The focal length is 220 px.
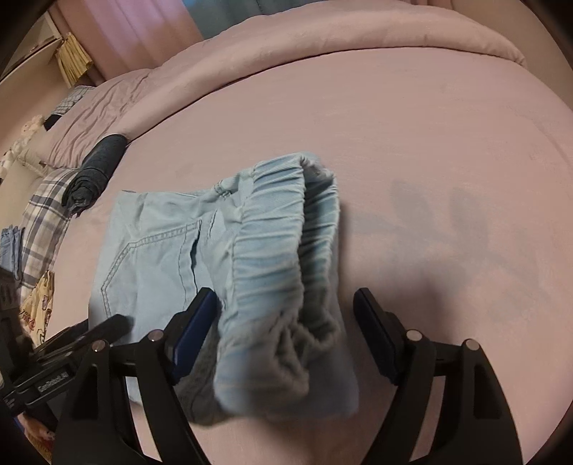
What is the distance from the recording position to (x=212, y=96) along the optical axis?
0.381 meters

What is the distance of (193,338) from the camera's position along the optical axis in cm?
7.7

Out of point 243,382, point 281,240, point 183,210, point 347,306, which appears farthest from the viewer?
point 183,210

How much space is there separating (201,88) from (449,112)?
47.5 centimetres

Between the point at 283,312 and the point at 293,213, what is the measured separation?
0.131 ft

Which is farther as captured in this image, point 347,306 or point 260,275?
point 347,306

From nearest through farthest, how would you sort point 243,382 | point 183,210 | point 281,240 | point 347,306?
point 243,382 → point 281,240 → point 347,306 → point 183,210

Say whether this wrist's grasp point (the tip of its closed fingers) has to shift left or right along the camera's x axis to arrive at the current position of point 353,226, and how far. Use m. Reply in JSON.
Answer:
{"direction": "right", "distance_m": 0.042}

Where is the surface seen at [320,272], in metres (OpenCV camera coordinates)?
(0.015, 0.018, 0.099)

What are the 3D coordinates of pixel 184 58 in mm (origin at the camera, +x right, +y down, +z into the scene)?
(-446, -755, 637)

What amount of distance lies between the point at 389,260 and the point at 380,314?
0.141ft

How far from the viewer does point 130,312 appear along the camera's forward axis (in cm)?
13.8

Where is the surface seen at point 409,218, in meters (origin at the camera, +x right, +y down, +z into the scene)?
(0.079, -0.010, 0.126)

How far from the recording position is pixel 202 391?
0.092 meters

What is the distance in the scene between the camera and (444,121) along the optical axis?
0.153m

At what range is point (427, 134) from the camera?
152 mm

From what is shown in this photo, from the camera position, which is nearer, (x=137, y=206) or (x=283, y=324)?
(x=283, y=324)

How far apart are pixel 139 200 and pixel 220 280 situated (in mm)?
126

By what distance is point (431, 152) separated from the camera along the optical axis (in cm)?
14.3

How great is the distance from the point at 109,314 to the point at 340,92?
34.6 cm

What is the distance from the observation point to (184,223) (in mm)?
150

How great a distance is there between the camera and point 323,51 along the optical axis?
321 millimetres

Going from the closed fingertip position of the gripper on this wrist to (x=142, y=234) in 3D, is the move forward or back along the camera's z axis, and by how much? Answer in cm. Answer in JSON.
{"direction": "forward", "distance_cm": 2.9}

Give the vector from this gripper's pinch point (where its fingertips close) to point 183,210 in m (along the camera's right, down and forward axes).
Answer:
(-0.080, -0.054, 0.024)

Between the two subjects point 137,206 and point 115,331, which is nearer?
point 115,331

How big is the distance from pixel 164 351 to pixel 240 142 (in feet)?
0.755

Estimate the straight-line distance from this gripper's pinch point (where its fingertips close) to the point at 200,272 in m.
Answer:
0.058
